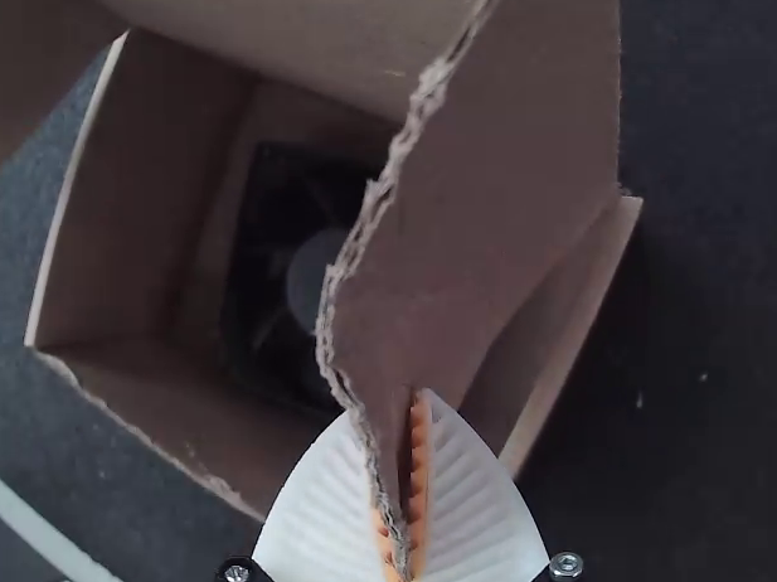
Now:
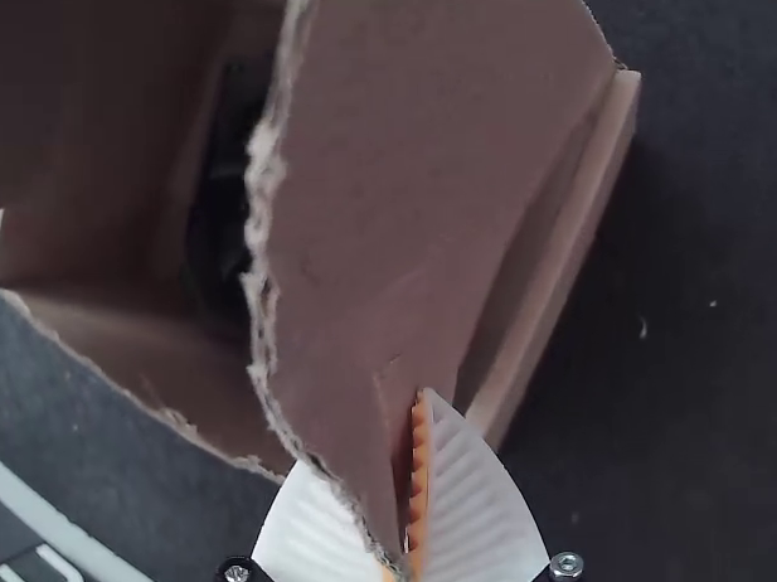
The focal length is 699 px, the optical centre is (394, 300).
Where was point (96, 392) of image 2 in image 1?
[123, 442]
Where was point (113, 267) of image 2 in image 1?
[147, 331]
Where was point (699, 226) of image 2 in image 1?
[695, 307]
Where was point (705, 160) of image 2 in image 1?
[703, 246]
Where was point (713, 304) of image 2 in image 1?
[704, 378]
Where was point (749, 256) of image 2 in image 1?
[740, 334]
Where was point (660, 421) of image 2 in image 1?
[653, 483]
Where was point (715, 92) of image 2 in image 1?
[716, 181]
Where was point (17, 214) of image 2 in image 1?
[59, 284]
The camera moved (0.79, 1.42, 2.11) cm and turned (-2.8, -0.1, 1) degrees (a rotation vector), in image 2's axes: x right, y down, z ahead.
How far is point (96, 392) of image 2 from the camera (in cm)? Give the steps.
Match in image 1: (123, 442)
Lens distortion: too large to triangulate
Depth ~ 30.9 cm
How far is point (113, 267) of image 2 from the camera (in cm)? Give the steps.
Match in image 1: (147, 331)
Lens distortion: too large to triangulate
Depth ~ 25.5 cm
